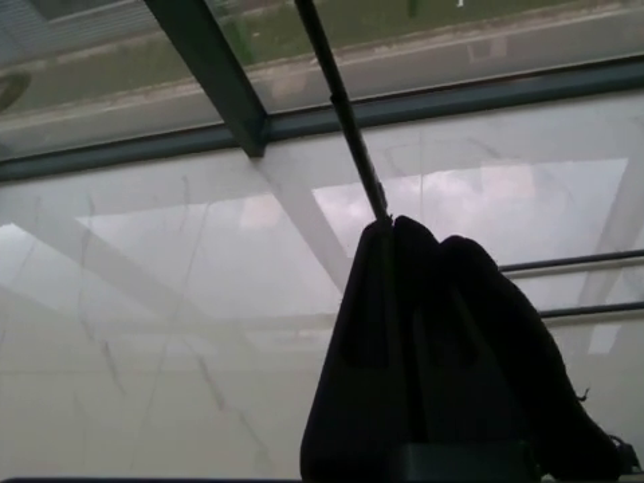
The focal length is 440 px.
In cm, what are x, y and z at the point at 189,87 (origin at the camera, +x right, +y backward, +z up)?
(-48.9, -166.8, 56.8)

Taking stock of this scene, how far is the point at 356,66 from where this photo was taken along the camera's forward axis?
4.956 ft

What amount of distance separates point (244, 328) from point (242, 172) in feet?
2.005

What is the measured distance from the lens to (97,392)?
1375 mm

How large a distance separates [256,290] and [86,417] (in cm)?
61.9

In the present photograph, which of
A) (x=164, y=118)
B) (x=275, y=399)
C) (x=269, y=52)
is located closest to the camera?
(x=275, y=399)

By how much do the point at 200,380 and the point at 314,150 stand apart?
0.853m

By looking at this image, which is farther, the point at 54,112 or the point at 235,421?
the point at 54,112

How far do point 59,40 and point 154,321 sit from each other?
1027 millimetres

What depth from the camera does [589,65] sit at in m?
1.373

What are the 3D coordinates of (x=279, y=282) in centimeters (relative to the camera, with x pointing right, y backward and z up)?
(-13.0, -137.0, -12.8)

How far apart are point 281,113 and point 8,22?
933 mm

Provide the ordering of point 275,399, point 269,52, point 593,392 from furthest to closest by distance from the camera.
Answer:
point 269,52 > point 275,399 > point 593,392

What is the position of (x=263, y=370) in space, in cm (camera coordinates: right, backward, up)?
(-16.3, -124.0, -36.4)

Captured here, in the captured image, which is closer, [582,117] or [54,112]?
[582,117]

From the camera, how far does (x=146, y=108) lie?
1.788 metres

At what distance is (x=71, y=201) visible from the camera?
1.876m

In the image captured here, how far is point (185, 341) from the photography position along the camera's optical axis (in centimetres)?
136.9

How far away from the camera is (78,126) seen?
1928mm

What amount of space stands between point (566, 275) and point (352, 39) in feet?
3.206

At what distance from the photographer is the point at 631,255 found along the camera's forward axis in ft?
3.520

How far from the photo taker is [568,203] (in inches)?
47.75
